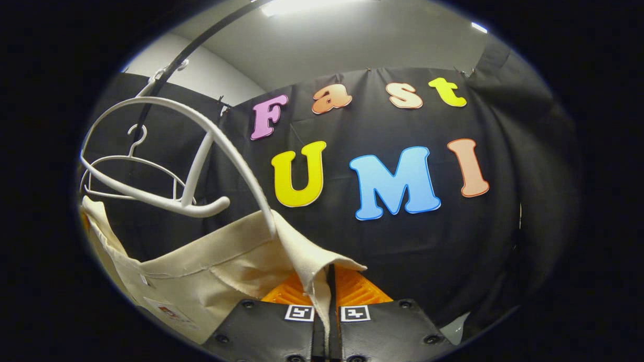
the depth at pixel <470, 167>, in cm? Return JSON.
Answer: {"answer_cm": 49.2}
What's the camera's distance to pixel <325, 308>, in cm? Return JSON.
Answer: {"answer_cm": 6.8}
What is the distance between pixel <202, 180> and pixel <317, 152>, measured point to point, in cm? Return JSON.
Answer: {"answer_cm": 73.5}
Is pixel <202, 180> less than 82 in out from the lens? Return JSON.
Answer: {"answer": true}
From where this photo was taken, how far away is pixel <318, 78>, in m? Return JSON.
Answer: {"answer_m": 0.921}
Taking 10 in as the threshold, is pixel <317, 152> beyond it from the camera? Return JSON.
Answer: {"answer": true}
